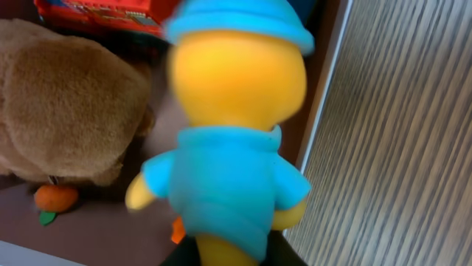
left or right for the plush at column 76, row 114 Left
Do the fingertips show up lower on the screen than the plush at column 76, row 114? Yes
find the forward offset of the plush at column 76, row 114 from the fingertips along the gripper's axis 0.043 m
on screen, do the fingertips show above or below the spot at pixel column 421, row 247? Above
